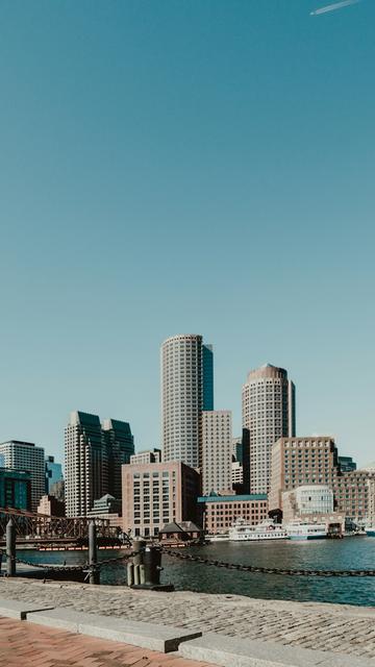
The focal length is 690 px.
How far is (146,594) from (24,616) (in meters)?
5.10

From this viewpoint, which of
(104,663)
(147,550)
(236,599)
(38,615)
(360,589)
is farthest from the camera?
(360,589)

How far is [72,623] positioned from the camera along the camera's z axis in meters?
11.8

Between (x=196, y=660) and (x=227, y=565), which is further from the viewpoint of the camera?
(x=227, y=565)

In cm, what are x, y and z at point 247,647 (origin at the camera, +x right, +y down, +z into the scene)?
(82, 431, 945)

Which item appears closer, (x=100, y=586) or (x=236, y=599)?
(x=236, y=599)

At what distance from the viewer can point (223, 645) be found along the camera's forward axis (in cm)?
959

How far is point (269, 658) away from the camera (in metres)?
8.88

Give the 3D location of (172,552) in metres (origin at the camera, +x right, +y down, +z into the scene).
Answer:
(-0.47, 6.86, 21.52)

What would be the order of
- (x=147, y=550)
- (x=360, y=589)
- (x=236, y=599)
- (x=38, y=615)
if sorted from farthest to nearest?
1. (x=360, y=589)
2. (x=147, y=550)
3. (x=236, y=599)
4. (x=38, y=615)

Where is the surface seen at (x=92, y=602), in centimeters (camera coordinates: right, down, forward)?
(-223, 631, 1612)

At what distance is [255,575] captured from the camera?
6719 centimetres

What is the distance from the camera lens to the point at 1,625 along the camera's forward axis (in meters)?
12.6

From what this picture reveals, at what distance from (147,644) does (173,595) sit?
24.3 ft

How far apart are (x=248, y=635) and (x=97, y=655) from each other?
8.65ft

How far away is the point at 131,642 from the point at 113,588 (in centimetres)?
1008

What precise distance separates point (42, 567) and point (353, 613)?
19.8 m

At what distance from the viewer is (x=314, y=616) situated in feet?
43.1

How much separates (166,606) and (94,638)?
4315mm

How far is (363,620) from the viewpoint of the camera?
12.6m

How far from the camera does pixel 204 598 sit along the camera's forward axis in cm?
1655

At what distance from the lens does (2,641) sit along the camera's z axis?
436 inches

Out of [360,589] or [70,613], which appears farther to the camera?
[360,589]
